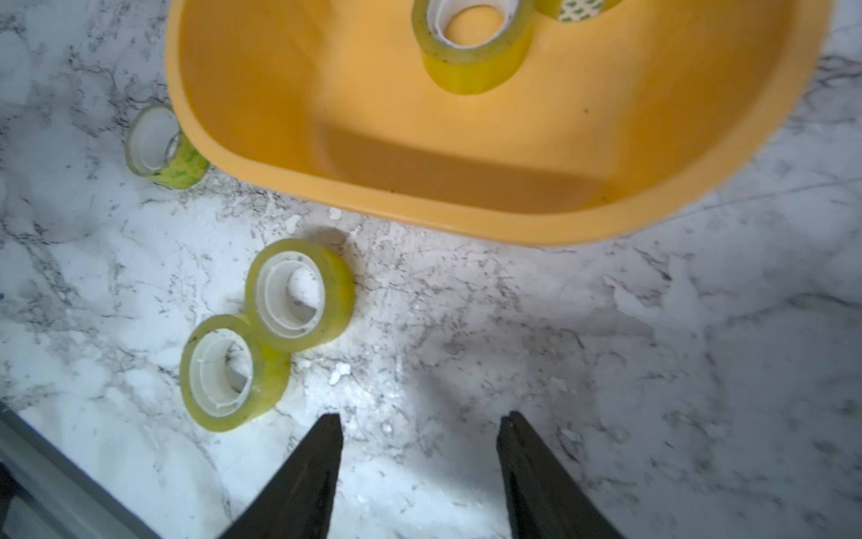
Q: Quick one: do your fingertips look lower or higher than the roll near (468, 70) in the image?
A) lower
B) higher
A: A) lower
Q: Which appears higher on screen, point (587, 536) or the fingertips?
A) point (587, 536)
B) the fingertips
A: B) the fingertips
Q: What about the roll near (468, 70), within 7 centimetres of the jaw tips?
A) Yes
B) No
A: B) No
